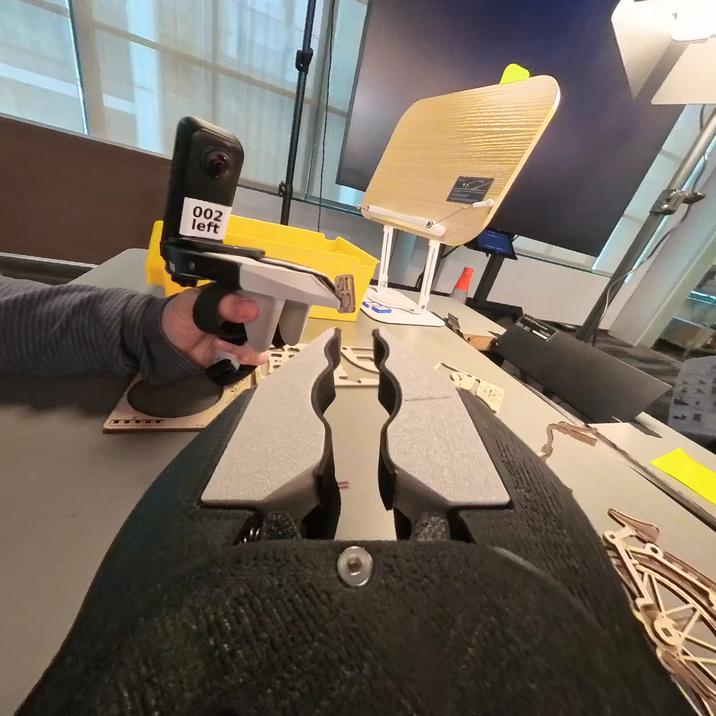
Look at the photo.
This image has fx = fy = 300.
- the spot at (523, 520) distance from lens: 6.0 centimeters
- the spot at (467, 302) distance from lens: 184.0 centimeters
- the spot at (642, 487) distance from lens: 27.6 centimeters
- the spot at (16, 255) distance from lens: 204.3 centimeters
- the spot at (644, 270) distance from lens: 408.9 centimeters
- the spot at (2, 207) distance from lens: 192.8 centimeters
